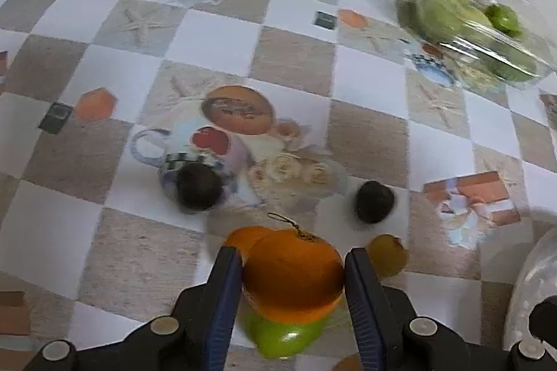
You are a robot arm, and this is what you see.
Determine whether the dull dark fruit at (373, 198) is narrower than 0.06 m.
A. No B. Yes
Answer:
B. Yes
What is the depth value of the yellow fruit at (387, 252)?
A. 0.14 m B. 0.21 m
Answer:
B. 0.21 m
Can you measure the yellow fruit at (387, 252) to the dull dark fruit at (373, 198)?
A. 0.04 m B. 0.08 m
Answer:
A. 0.04 m
